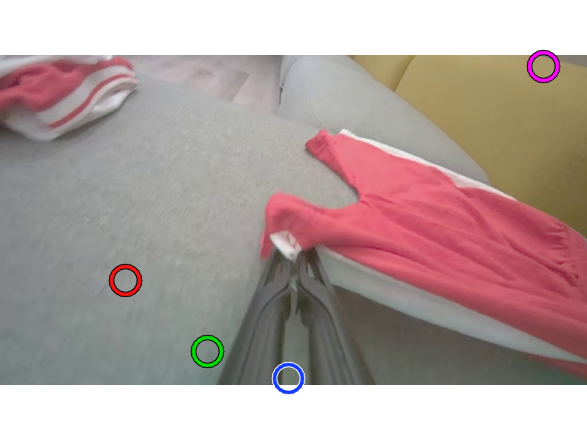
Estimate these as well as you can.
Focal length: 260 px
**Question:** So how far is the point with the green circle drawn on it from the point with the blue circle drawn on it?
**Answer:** About 3.9 centimetres

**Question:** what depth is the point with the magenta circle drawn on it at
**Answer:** About 71.0 centimetres

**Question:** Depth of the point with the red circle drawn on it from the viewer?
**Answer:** About 12.4 centimetres

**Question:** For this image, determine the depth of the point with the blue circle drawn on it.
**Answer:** About 11.6 centimetres

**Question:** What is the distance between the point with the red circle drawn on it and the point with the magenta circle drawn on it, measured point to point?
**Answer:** About 110.2 centimetres

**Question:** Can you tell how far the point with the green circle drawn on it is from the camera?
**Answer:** About 11.5 centimetres

